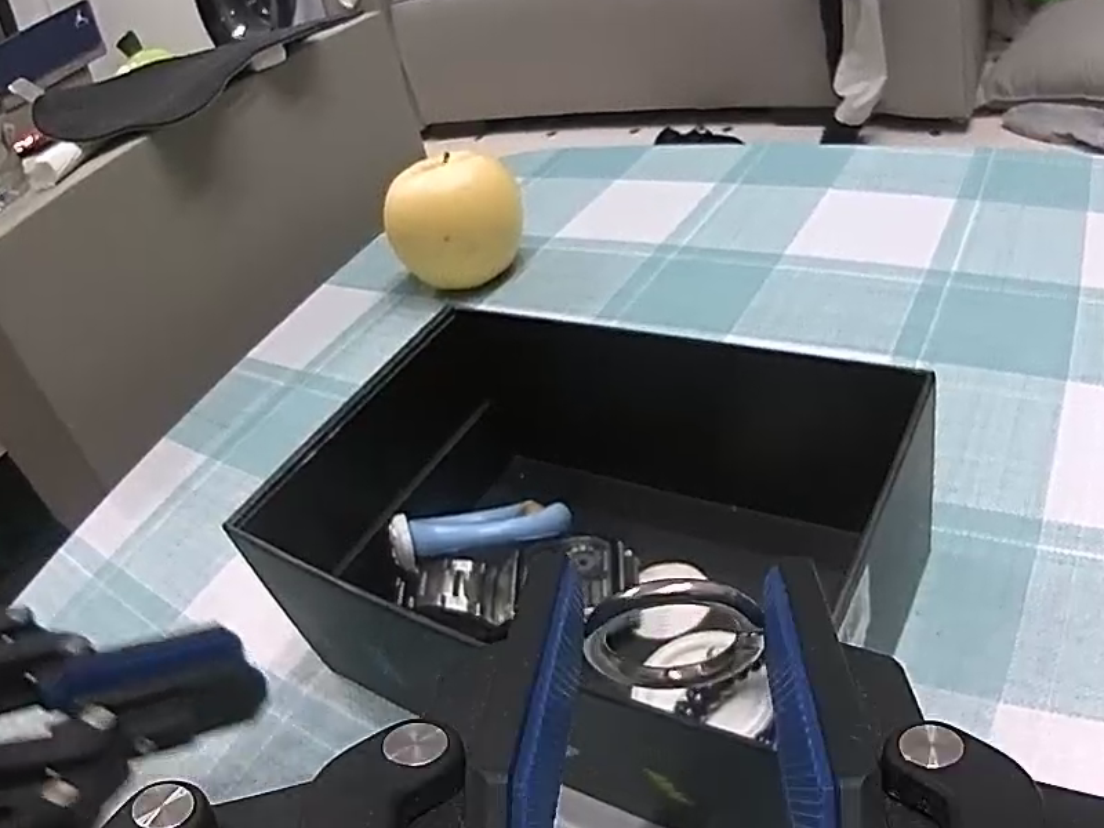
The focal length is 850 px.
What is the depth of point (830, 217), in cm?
45.4
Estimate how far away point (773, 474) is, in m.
0.272
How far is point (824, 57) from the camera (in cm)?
132.3
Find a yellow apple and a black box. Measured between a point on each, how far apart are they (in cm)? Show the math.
Yellow apple: at (456, 206), depth ≈ 42.0 cm
Black box: at (732, 461), depth ≈ 27.7 cm
Offset in the image plane ≈ 17.2 cm
Depth offset = 42.0 − 27.7 = 14.3 cm
Distance = √(offset in the image plane² + depth offset²) = √(17.2² + 14.3²) = 22.4 cm
